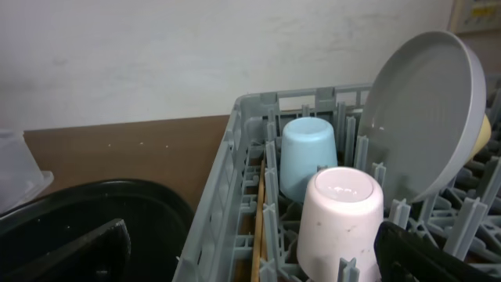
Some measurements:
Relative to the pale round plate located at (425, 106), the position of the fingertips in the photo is lower.
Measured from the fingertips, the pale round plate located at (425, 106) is 24.8 centimeters away.
